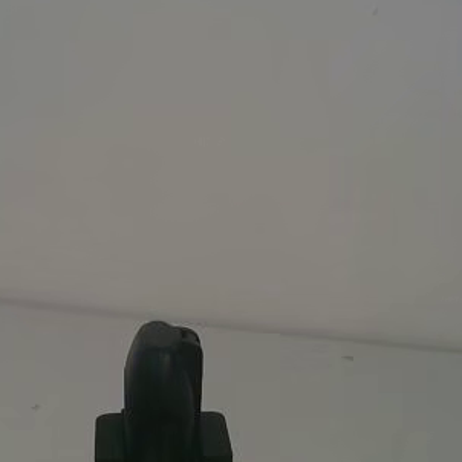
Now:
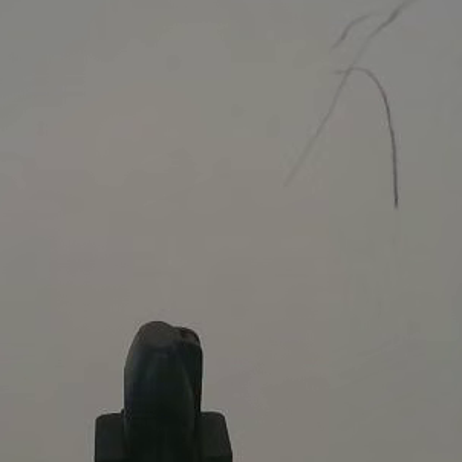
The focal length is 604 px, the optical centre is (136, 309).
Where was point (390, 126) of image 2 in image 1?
out of view
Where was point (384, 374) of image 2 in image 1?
[338, 138]
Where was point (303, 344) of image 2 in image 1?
[275, 87]
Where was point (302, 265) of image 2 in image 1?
[301, 0]
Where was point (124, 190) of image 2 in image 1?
out of view
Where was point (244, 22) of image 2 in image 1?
out of view
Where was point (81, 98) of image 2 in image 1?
out of view
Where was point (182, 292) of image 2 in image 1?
out of view
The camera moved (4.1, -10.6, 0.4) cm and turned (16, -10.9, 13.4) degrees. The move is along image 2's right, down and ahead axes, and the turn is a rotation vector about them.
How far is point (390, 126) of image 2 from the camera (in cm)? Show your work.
Match in image 1: out of view, so can't triangulate
Depth ≈ 45.3 cm
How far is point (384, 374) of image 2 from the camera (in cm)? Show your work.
Match in image 1: (338, 138)
Lens distortion: small
Corrected for the turn = (338, 138) rotated by (-16, 10.9, -13.4) degrees = (433, 247)
Shift in y = 247 − 374 = -127 px
Pixels from centre = 247 − 309 = -62 px
Depth = (focal length × move down − pixels from centre × move ahead) / shift = (604 × (-10.6) − (-62) × 0.4) / (-127) = (-6402.4 − (-24.8)) / (-127) = -6377.6 / (-127) = 50.2 cm
